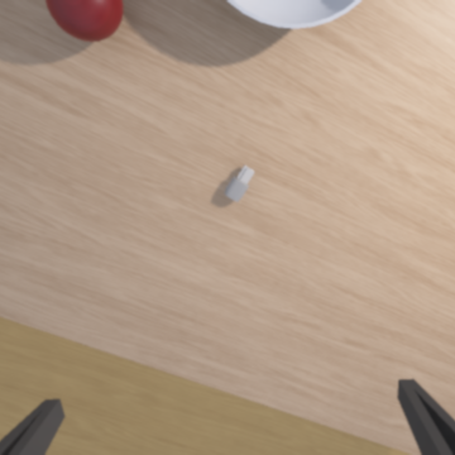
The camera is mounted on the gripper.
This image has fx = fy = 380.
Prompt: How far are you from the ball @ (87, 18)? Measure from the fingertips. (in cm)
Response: 30.7 cm, roughly.

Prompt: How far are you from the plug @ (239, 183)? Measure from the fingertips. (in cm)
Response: 29.6 cm, roughly.

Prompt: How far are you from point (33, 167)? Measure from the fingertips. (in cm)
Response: 36.1 cm, roughly.

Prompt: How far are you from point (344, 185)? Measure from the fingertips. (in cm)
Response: 33.3 cm, roughly.

